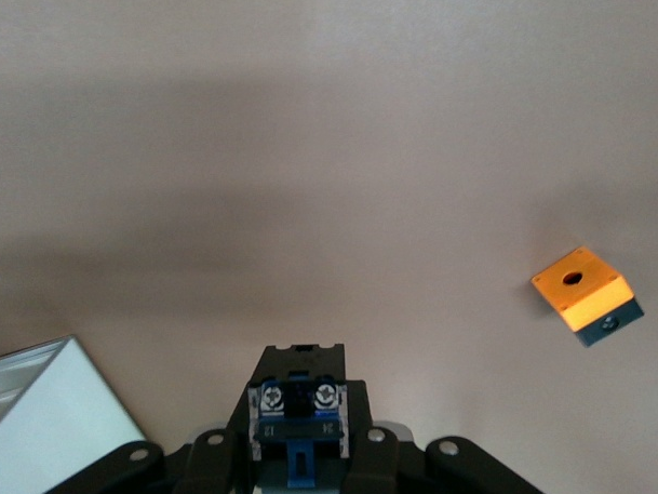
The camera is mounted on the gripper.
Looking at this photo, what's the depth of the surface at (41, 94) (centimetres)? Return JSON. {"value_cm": 41.5}
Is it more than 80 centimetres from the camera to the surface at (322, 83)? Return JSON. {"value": false}
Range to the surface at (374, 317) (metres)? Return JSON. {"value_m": 0.536}
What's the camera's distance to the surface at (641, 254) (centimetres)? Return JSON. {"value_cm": 50.2}
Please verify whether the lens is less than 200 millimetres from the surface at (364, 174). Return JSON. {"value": false}
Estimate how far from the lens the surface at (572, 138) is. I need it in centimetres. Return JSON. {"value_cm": 44.1}
